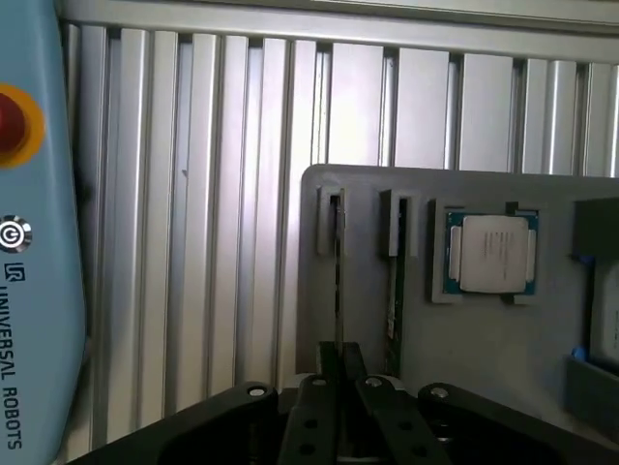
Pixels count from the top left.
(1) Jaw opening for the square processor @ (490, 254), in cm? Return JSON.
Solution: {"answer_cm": 5.0}
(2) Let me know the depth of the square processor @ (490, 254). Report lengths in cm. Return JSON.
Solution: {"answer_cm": 20.5}
